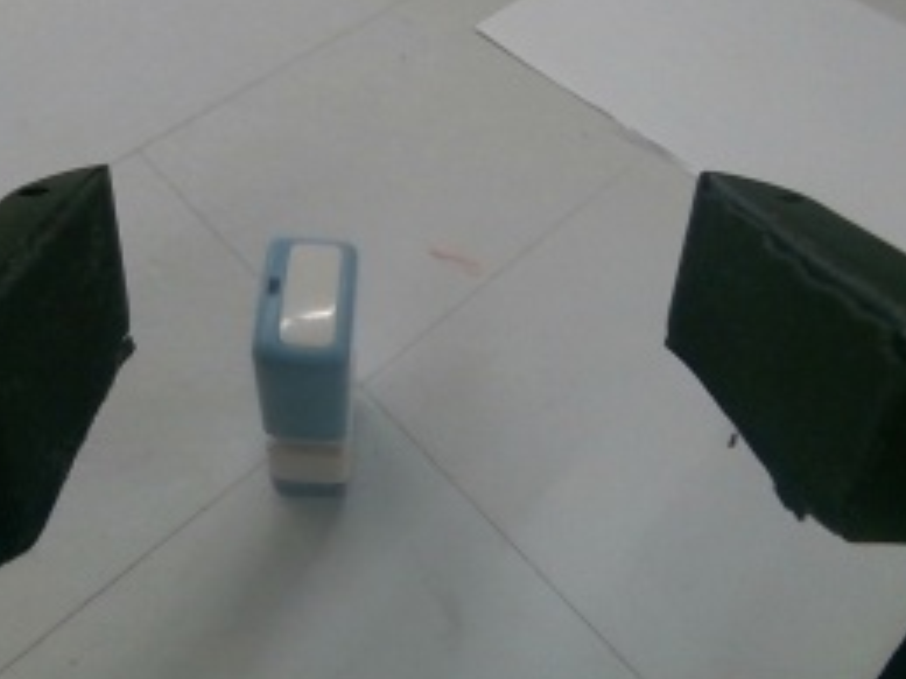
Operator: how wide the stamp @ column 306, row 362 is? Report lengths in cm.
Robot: 1.3 centimetres
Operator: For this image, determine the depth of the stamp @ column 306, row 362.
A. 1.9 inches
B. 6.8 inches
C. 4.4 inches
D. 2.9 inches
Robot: C
